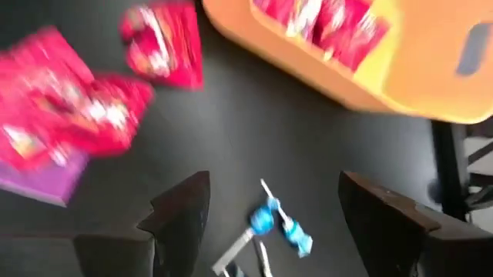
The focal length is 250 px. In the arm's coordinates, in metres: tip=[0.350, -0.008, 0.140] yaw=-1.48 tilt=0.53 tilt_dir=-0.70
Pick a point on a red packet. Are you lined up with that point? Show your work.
Red packet: pixel (158, 26)
Going straight down, the gripper lands at: (204, 159)
Error right in the picture ≈ -0.044 m
Error up in the picture ≈ 0.107 m
Picture right, in the arm's axes = (cos(yaw), sin(yaw)) = (cos(-1.48), sin(-1.48)) = (0.091, -0.996)
Picture up, in the arm's axes = (-sin(yaw), cos(yaw)) = (0.996, 0.091)
Move = error right * picture right + error up * picture up = -0.044 * (0.091, -0.996) + 0.107 * (0.996, 0.091) = (0.103, 0.054) m
Goal = tip + move = (0.350, -0.008) + (0.103, 0.054) = (0.453, 0.046) m
Length of the move = sqrt(0.103^2 + 0.054^2) = 0.116 m
Lined up (within 0.02 m)? 0.116 >= 0.02, so no
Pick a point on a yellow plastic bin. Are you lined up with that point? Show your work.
Yellow plastic bin: pixel (406, 81)
Going straight down, the gripper lands at: (204, 159)
Error right in the picture ≈ 0.221 m
Error up in the picture ≈ 0.085 m
Picture right, in the arm's axes = (cos(yaw), sin(yaw)) = (cos(-1.48), sin(-1.48)) = (0.091, -0.996)
Picture up, in the arm's axes = (-sin(yaw), cos(yaw)) = (0.996, 0.091)
Move = error right * picture right + error up * picture up = 0.221 * (0.091, -0.996) + 0.085 * (0.996, 0.091) = (0.105, -0.212) m
Goal = tip + move = (0.350, -0.008) + (0.105, -0.212) = (0.455, -0.220) m
Length of the move = sqrt(0.105^2 + (-0.212)^2) = 0.237 m
Lined up (within 0.02 m)? 0.237 >= 0.02, so no
